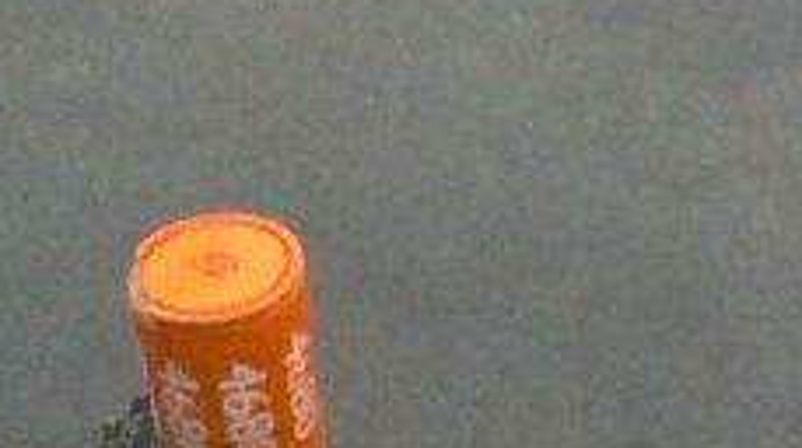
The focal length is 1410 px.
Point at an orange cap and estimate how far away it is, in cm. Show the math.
Pixel: (229, 372)
Opposite edges: (151, 390), (318, 366)
Size in the image = √((318 − 151)² + (390 − 366)²) = 169 px
Actual size ≈ 4.3 cm
Distance from the camera = focal length × actual size ÷ size in the image = 1410 × 4.3 ÷ 169 = 35.9 cm
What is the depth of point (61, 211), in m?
0.531
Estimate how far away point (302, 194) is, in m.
0.548
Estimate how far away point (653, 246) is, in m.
0.521
